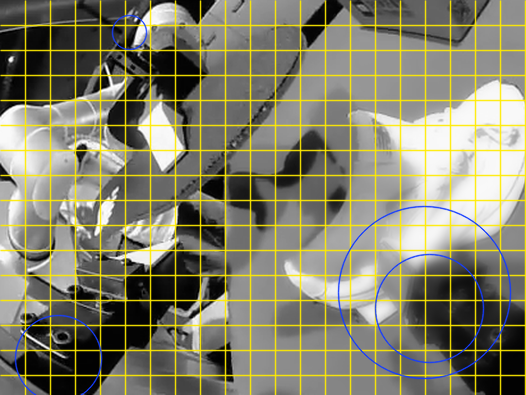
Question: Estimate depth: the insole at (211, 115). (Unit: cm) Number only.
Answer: 14.7

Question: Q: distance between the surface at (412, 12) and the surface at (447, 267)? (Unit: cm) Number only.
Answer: 45.3

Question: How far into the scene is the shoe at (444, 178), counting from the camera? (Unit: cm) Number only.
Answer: 16.7

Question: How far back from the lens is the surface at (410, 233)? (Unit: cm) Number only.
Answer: 18.6

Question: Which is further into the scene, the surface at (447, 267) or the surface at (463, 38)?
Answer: surface at (463, 38)

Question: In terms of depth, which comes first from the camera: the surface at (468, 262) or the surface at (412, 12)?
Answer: surface at (468, 262)

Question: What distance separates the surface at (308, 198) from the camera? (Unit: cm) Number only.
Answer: 46.2

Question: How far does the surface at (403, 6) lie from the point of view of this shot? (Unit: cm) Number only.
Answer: 32.3

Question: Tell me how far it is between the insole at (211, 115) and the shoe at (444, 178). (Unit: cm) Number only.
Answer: 16.7

